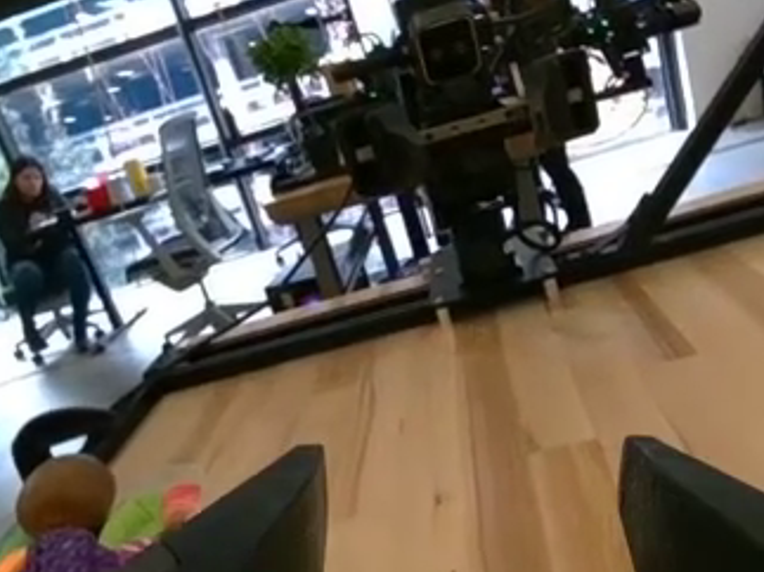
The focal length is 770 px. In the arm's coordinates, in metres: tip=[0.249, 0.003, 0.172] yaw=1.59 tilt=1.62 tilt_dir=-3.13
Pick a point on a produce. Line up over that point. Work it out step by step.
Produce: pixel (72, 544)
Spot straight below the gripper: below the image
Gap right in the image ≈ -0.198 m
Gap up in the image ≈ 0.215 m
Image right, in the arm's axes = (cos(yaw), sin(yaw)) = (cos(1.59), sin(1.59)) = (-0.019, 1.000)
Image up, in the arm's axes = (-sin(yaw), cos(yaw)) = (-1.000, -0.019)
Move = gap right × image right + gap up × image up = -0.198 × (-0.019, 1.000) + 0.215 × (-1.000, -0.019) = (-0.211, -0.202) m
New position = tip + move = (0.249, 0.003) + (-0.211, -0.202) = (0.038, -0.199) m
Length of the move = √((-0.211)² + (-0.202)²) = 0.292 m
Lined up to begin with (within 0.02 m)? 0.292 ≥ 0.02, so no
